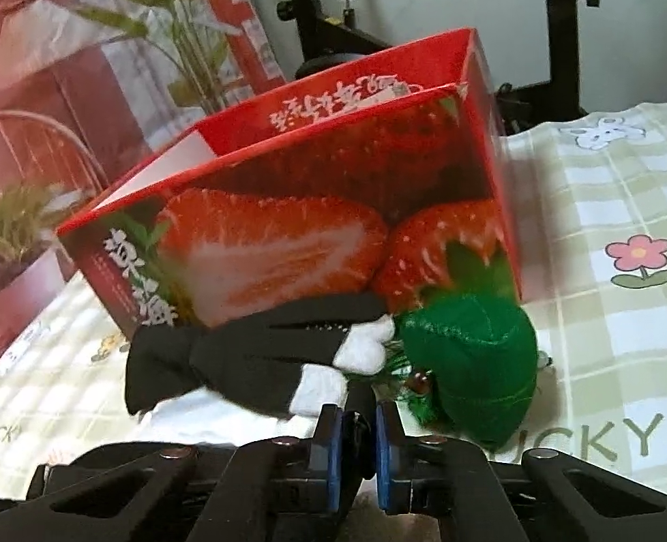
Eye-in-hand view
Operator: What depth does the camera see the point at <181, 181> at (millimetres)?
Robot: 286mm
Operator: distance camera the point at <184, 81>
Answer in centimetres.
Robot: 91.7cm
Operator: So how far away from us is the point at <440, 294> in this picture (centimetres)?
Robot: 28.2cm
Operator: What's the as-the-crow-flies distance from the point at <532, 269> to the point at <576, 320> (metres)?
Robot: 0.058m
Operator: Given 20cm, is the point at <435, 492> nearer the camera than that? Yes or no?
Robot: yes
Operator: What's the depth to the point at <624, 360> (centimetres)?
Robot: 20.4cm
